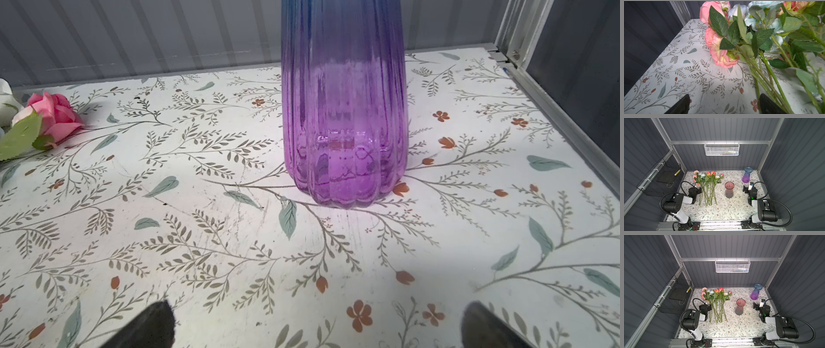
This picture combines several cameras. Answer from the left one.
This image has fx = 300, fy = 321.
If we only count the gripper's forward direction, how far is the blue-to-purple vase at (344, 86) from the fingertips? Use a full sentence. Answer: In the gripper's forward direction, the gap from the tips to the blue-to-purple vase at (344, 86) measures 11.7cm.
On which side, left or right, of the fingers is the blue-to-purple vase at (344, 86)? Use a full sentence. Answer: To reach the blue-to-purple vase at (344, 86), the hand has to go right.
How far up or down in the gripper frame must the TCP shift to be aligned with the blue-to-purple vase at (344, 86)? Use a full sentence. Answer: The vertical component of the blue-to-purple vase at (344, 86)'s offset from the gripper axis, in the wrist image, is 3.9cm up.
